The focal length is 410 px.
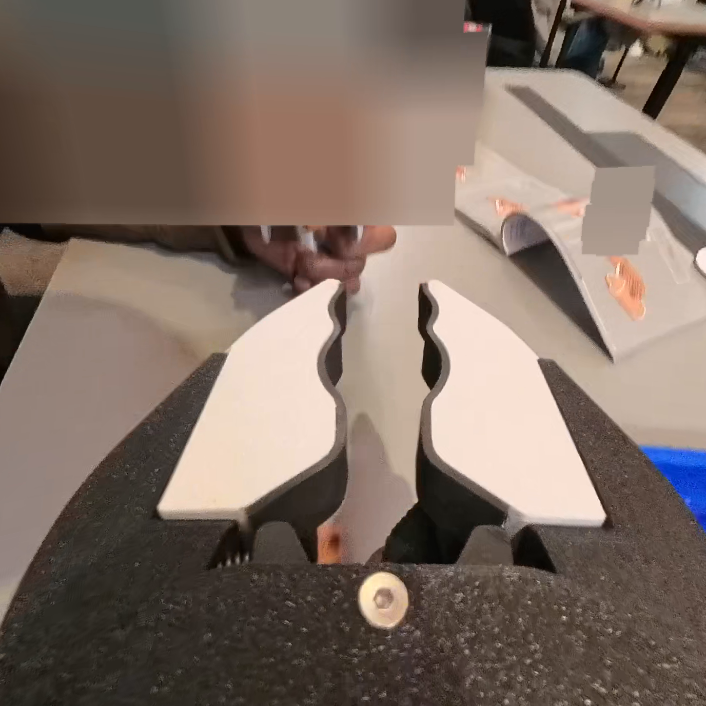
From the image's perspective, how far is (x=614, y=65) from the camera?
3.370 meters

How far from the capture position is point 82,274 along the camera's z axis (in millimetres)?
332

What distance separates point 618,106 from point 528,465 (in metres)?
0.817

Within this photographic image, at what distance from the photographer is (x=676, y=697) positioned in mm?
45

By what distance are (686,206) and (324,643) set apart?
582 millimetres

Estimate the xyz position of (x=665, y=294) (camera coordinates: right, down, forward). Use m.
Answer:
(0.259, -0.051, 0.315)

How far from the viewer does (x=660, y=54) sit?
12.327 ft

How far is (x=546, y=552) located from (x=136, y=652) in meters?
0.052

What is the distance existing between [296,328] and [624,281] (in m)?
0.313

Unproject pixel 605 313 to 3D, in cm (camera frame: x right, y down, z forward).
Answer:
(19.4, -3.3, 29.7)

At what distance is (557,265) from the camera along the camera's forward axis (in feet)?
1.173

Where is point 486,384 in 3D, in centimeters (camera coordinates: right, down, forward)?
(2.9, 0.6, 8.7)

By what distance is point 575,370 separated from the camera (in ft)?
0.943

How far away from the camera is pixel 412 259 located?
1.172ft

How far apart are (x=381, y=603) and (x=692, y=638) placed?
0.038 metres

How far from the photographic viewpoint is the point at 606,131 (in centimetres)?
54.8

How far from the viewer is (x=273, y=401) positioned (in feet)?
0.279
